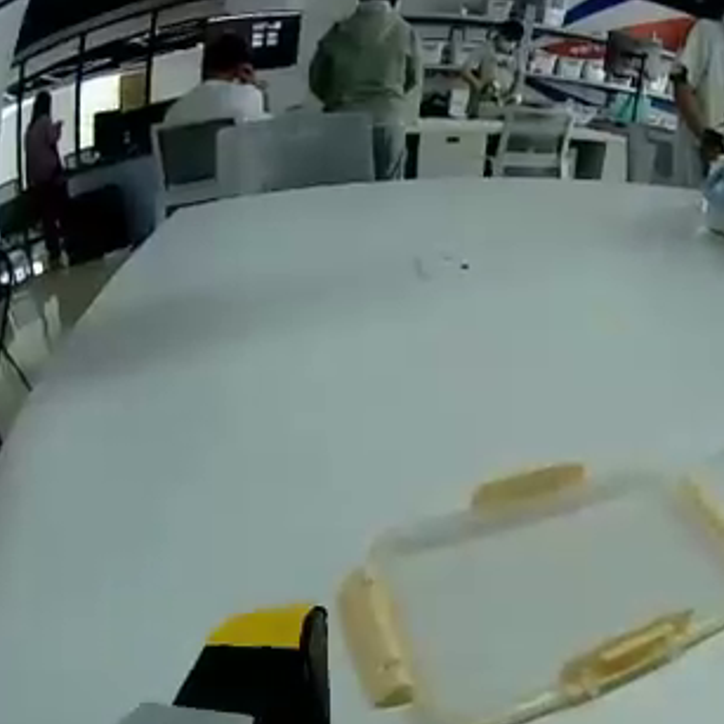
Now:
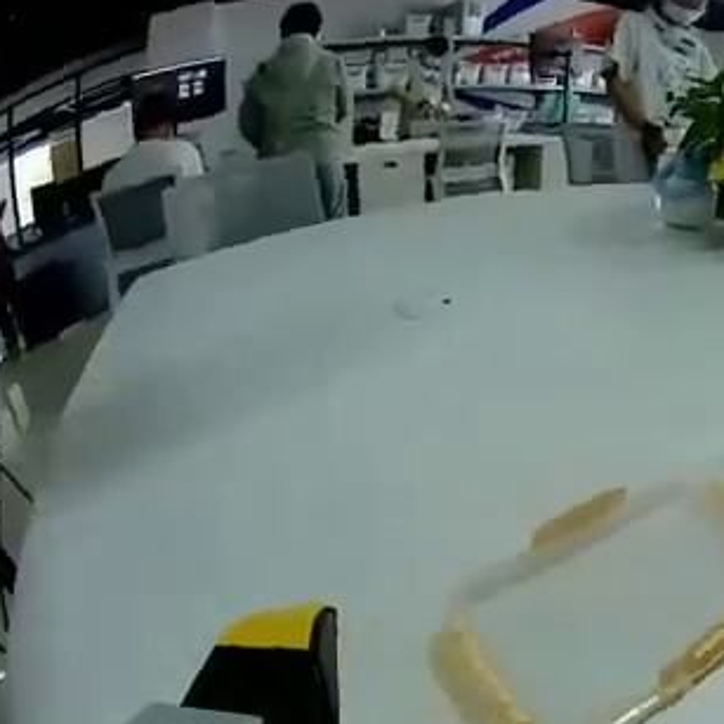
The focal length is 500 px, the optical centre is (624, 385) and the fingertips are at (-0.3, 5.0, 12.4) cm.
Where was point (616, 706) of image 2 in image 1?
[519, 691]
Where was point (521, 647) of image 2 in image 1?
[432, 609]
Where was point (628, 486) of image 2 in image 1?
[588, 465]
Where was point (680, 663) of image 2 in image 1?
[587, 662]
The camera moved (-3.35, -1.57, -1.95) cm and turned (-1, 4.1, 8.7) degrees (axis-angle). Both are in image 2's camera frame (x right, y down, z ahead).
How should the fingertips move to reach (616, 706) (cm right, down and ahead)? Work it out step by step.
Same point in image 1: (519, 691)
Lens distortion: too large to triangulate
Depth by eye ~ 19.2 cm
Right of the camera ~ -0.3 cm
Down from the camera ~ 14.5 cm
Offset = (right, down, depth) - fingertips = (-0.3, 14.5, 19.2) - (-0.3, 5.0, 12.4) = (0.0, 9.5, 6.8) cm
If I closed now, would that point be between the fingertips? no
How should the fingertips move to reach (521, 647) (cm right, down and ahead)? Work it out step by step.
Same point in image 1: (432, 609)
Lens distortion: noticeable, but triangulation still works here
Corrected for the turn = (432, 609) rotated by (1, -4.1, -8.7) degrees = (428, 634)
Parallax in x = 428 - 521 = -93 px
Pixels from centre = 428 - 624 = -196 px
Depth = (focal length * move right - pixels from centre * move ahead) / parallax = (500 * (-3.35) - (-196) * (-1.95)) / (-93) = (-1675 - 382.2) / (-93) = -2057.2 / (-93) = 22.1 cm
Right of the camera ~ -5.1 cm
Down from the camera ~ 13.0 cm
Offset = (right, down, depth) - fingertips = (-5.1, 13.0, 22.1) - (-0.3, 5.0, 12.4) = (-4.8, 8.0, 9.7) cm
If I closed now, would that point be between the fingertips? no
